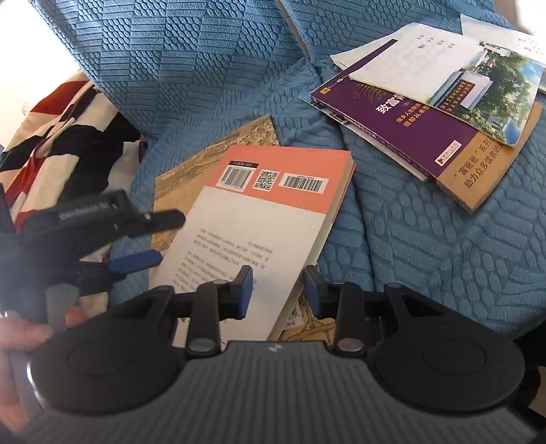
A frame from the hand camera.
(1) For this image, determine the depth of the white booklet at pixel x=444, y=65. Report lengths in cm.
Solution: 19.1cm
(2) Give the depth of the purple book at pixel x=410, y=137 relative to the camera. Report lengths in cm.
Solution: 17.6cm
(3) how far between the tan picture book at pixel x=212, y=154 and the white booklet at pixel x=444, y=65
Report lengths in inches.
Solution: 11.5in
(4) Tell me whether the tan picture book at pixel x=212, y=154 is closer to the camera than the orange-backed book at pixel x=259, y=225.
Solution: no
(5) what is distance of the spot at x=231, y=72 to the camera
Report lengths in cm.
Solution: 35.9cm
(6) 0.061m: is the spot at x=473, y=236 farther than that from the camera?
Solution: yes
